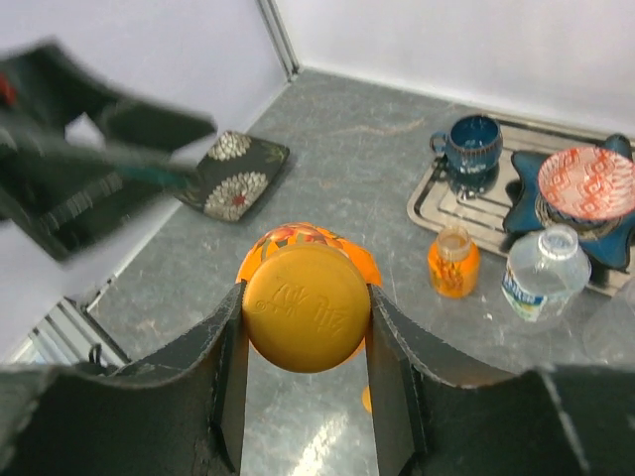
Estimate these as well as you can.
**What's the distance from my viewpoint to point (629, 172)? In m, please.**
0.492 m

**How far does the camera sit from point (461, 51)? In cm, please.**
66.0 cm

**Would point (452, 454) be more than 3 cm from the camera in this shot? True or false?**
true

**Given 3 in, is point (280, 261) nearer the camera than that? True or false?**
false

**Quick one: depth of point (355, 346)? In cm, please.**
12.1 cm

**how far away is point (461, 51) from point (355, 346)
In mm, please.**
688 mm

